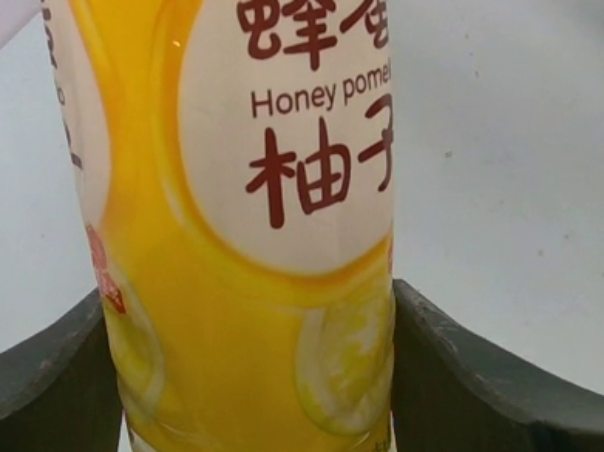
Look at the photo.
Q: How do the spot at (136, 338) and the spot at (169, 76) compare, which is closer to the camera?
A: spot at (169, 76)
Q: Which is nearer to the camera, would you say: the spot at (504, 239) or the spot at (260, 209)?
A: spot at (260, 209)
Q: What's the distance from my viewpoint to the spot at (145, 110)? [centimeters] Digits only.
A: 8.1
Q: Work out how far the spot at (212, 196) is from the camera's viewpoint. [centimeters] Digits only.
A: 8.5
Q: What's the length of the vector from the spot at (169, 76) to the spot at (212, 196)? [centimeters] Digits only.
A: 1.7
